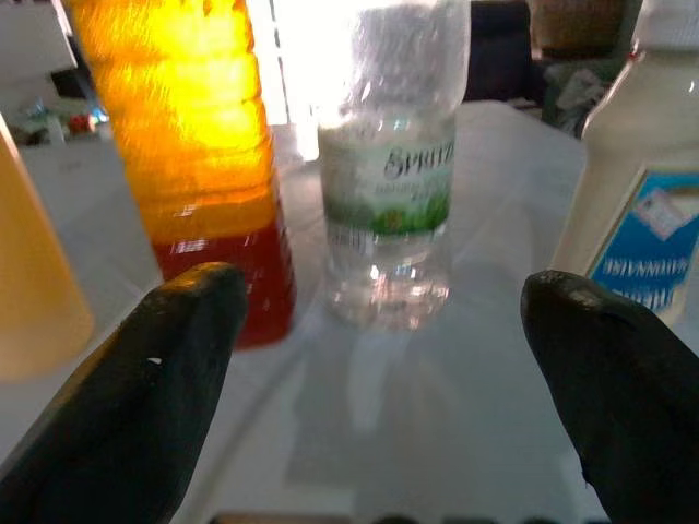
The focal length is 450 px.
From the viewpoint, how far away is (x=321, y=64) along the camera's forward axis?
183 millimetres

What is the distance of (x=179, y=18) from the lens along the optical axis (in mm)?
155

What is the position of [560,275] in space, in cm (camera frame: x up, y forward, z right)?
(-0.3, 9.0, 4.2)

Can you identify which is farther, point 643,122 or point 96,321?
point 96,321

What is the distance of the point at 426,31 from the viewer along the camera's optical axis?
0.573ft

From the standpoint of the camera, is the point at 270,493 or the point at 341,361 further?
the point at 341,361

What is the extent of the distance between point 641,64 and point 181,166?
18.2 cm

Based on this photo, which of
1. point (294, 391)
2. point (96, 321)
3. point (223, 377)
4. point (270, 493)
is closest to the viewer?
point (223, 377)

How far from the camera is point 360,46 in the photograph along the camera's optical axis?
0.178 m

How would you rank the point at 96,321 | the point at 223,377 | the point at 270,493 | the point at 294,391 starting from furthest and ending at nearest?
1. the point at 96,321
2. the point at 294,391
3. the point at 270,493
4. the point at 223,377

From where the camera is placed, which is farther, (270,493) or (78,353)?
(78,353)

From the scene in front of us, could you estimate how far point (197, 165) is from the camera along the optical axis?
0.185 m

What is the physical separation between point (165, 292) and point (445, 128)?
156mm

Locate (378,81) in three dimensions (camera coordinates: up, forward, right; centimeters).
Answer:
(7.5, 18.4, 1.0)

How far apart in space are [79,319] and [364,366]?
15.8cm

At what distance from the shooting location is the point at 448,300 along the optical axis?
0.800 feet

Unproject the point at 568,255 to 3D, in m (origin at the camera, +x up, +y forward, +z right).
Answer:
(0.002, 0.206, 0.099)

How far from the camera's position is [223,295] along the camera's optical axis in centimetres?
8.8

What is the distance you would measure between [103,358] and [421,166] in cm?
16.5

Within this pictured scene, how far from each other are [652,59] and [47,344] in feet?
0.980

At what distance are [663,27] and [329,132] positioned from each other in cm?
13.0

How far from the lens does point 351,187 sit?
0.204m

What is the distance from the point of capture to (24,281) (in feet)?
0.704
